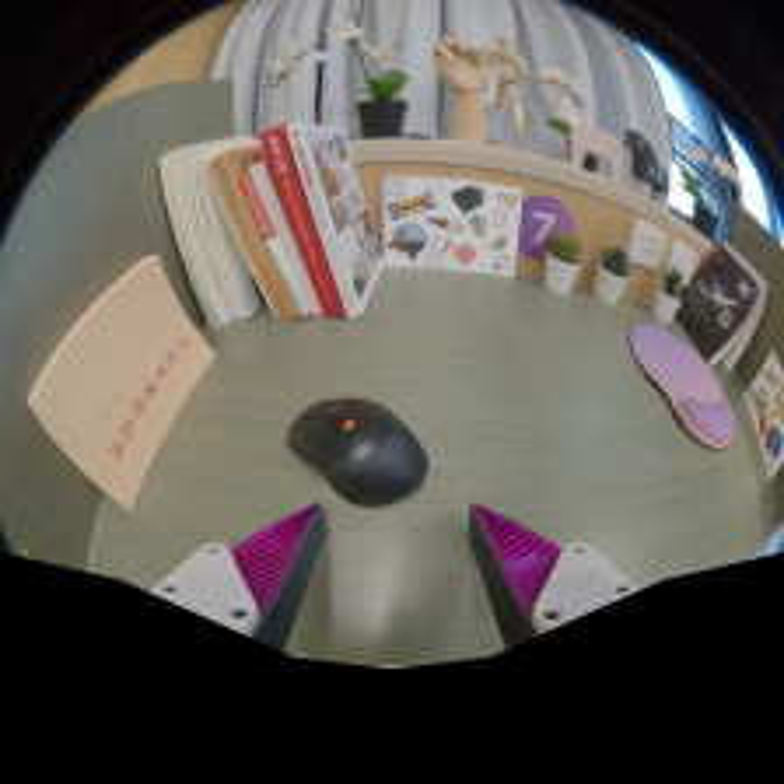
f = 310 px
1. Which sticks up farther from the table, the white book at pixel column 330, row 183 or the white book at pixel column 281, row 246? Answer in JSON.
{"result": "white book at pixel column 330, row 183"}
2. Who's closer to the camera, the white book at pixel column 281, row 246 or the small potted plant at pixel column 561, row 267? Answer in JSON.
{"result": "white book"}
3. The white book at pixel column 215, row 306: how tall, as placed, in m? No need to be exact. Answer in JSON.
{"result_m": 0.22}
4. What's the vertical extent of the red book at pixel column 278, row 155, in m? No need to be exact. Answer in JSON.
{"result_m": 0.22}
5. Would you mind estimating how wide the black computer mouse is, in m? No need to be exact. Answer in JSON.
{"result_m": 0.06}
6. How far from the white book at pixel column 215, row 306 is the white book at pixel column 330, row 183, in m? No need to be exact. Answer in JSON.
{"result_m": 0.21}
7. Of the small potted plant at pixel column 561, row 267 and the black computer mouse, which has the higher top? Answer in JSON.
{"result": "small potted plant"}
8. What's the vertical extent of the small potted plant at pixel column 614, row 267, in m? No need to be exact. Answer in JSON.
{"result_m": 0.09}
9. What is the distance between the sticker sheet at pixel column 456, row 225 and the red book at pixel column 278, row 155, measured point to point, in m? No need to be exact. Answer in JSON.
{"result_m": 0.28}
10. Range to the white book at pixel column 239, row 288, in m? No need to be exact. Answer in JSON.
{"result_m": 0.34}
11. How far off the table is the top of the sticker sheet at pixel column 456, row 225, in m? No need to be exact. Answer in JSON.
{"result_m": 0.14}
